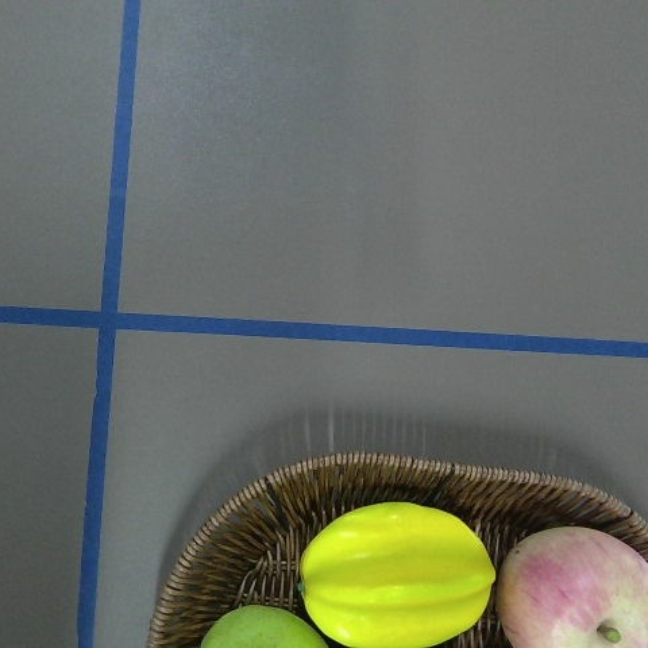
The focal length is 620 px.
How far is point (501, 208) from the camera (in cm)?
40.2
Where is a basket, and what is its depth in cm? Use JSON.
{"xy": [258, 533], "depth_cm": 36.1}
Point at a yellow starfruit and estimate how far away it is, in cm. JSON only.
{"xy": [396, 574], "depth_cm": 31.9}
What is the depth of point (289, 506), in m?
0.36
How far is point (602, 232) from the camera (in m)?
0.41
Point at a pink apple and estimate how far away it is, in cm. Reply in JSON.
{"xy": [582, 594], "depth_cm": 30.1}
